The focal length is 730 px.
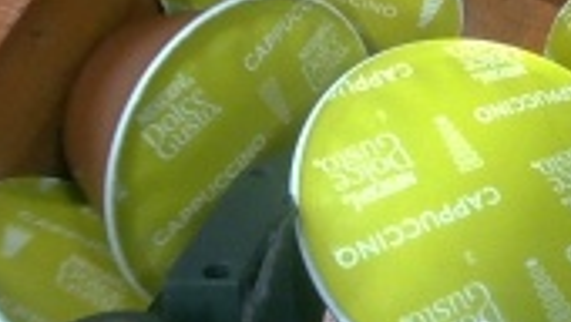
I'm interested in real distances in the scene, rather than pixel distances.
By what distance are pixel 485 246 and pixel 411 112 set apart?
0.019 meters

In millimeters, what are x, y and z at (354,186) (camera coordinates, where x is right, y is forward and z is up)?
(8, 84, -3)

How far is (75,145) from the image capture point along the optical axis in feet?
0.393

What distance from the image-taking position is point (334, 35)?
11.8 centimetres

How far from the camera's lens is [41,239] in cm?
11.4

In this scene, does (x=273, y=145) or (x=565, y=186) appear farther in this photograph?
(x=273, y=145)

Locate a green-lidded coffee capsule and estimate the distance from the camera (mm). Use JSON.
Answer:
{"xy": [495, 226], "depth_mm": 79}

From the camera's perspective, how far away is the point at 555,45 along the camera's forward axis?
121 millimetres

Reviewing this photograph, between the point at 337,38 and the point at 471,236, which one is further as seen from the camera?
the point at 337,38

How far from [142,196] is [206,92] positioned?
0.054 feet

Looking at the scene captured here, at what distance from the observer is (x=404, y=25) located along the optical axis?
0.402 ft

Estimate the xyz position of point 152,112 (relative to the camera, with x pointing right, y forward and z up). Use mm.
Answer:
(-17, 101, 6)

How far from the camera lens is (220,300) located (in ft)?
0.219

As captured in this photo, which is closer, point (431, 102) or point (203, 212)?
point (431, 102)

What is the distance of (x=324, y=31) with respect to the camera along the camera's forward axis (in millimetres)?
116

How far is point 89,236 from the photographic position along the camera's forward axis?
12.0cm

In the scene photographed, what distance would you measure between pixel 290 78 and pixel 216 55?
14mm

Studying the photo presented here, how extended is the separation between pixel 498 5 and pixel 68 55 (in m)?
0.083
